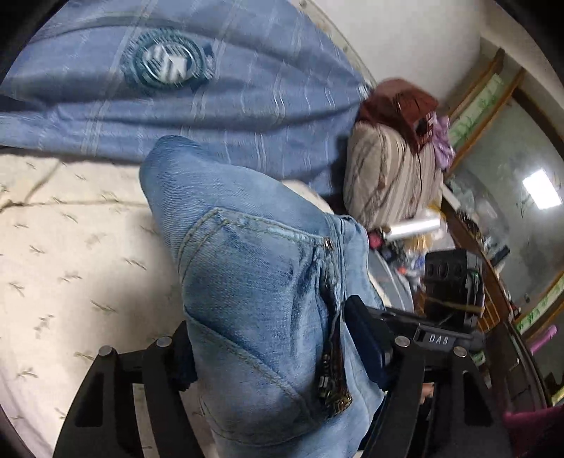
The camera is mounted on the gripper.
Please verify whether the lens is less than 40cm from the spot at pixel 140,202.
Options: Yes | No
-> Yes
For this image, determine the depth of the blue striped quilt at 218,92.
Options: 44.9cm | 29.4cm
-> 29.4cm
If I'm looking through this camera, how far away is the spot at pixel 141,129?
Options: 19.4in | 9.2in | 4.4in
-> 9.2in
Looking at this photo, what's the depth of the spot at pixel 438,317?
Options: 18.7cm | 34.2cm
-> 18.7cm
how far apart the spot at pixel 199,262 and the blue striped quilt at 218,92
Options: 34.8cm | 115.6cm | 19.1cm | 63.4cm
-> 34.8cm
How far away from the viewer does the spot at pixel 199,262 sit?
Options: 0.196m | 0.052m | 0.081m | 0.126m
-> 0.081m
